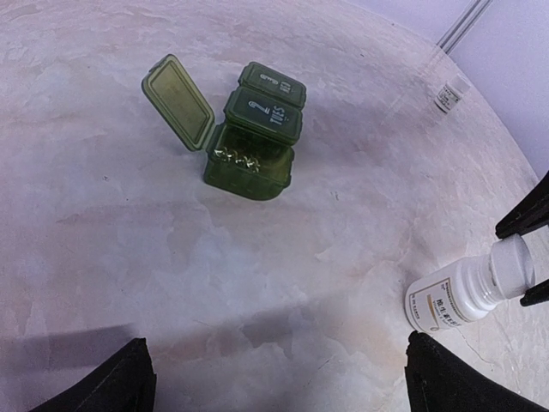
From the viewpoint of this photo, the white cap at x=511, y=262 is 3.9 inches away.
To be level with the white bottle at x=460, y=293, the gripper must still advance 1.1 inches.
The left/right gap between the gripper fingers and the white cap at x=511, y=262 measures 3.9 inches right.
